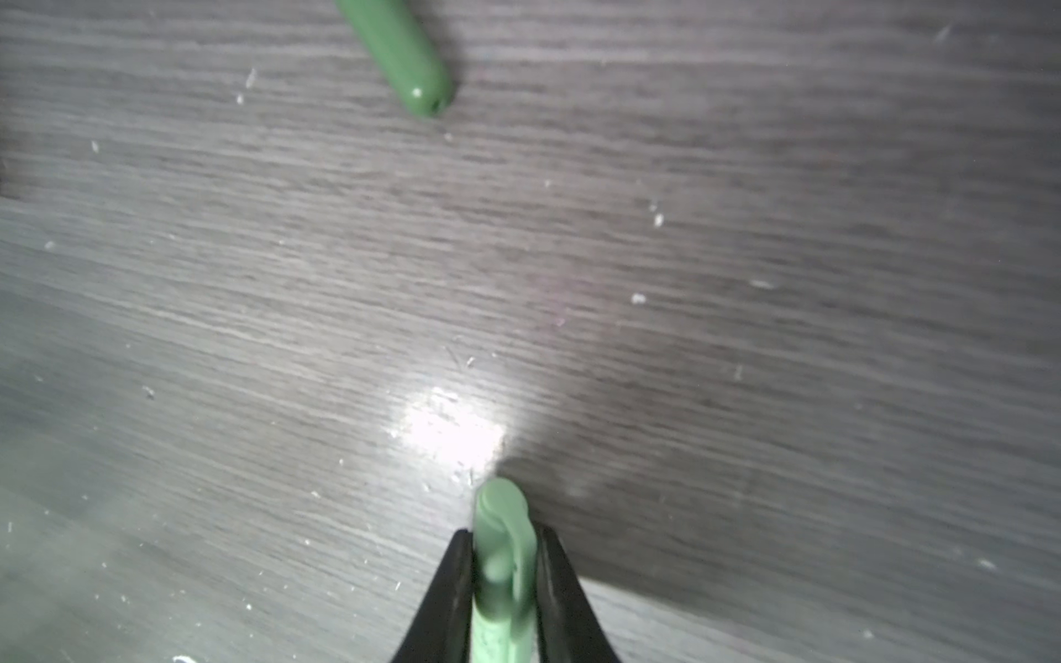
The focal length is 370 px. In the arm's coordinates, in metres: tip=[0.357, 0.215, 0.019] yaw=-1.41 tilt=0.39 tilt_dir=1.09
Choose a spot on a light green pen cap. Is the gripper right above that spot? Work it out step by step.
Light green pen cap: at (503, 530)
Going straight down, the gripper lands at: (502, 547)
Offset right in the picture ~ 0.003 m
Offset up in the picture ~ 0.010 m
Picture right, in the arm's axes = (cos(yaw), sin(yaw)) = (cos(-1.41), sin(-1.41)) = (0.160, -0.987)
Picture up, in the arm's axes = (-sin(yaw), cos(yaw)) = (0.987, 0.160)
Move = offset right * picture right + offset up * picture up = 0.003 * (0.160, -0.987) + 0.010 * (0.987, 0.160) = (0.010, -0.001) m
Target = tip + move = (0.357, 0.215) + (0.010, -0.001) = (0.367, 0.214) m
Length of the move = sqrt(0.010**2 + (-0.001)**2) = 0.010 m
Lined up (within 0.02 m)? 0.010 < 0.02, so yes
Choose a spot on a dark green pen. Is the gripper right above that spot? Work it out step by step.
Dark green pen: at (395, 40)
Going straight down, the gripper lands at: (502, 547)
Offset right in the picture ~ -0.018 m
Offset up in the picture ~ 0.104 m
Picture right, in the arm's axes = (cos(yaw), sin(yaw)) = (cos(-1.41), sin(-1.41)) = (0.160, -0.987)
Picture up, in the arm's axes = (-sin(yaw), cos(yaw)) = (0.987, 0.160)
Move = offset right * picture right + offset up * picture up = -0.018 * (0.160, -0.987) + 0.104 * (0.987, 0.160) = (0.100, 0.034) m
Target = tip + move = (0.357, 0.215) + (0.100, 0.034) = (0.457, 0.249) m
Length of the move = sqrt(0.100**2 + 0.034**2) = 0.106 m
Lined up (within 0.02 m)? 0.106 >= 0.02, so no
